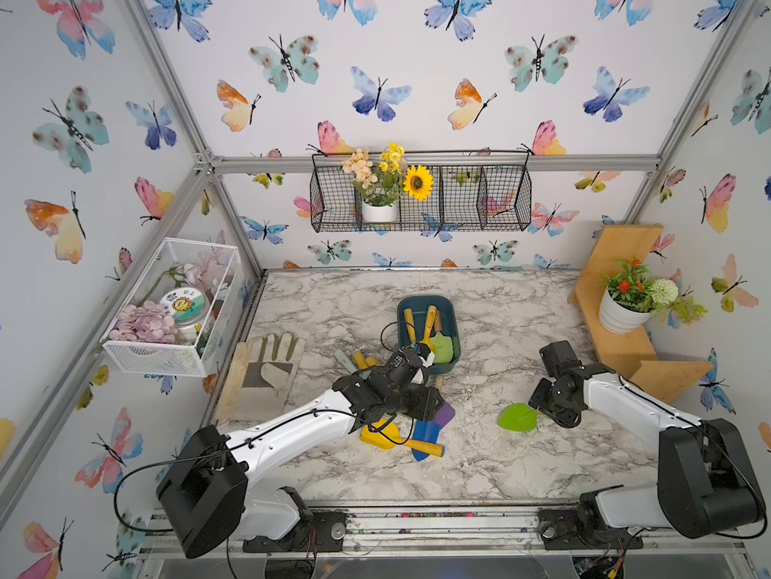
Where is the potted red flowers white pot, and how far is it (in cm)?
(631, 294), 88.3 cm
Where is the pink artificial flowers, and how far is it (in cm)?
(160, 329), 61.2 cm
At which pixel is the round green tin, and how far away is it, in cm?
(186, 305), 66.8 cm
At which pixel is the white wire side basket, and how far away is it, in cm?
(178, 314), 65.2 cm
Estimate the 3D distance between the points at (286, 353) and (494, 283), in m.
0.681
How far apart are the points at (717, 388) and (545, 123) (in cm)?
72.6
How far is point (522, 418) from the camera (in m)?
0.913
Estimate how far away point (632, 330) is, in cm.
97.4
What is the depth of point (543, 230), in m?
1.151
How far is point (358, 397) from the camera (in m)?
0.580
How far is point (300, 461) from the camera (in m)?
0.850
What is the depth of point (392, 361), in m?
0.630
